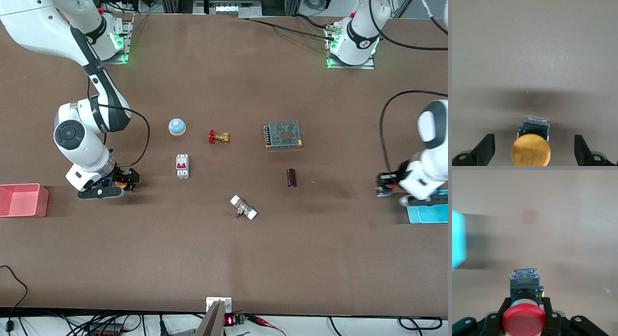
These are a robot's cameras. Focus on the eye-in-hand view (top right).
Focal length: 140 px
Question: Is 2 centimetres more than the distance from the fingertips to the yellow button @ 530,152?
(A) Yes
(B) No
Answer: (B) No

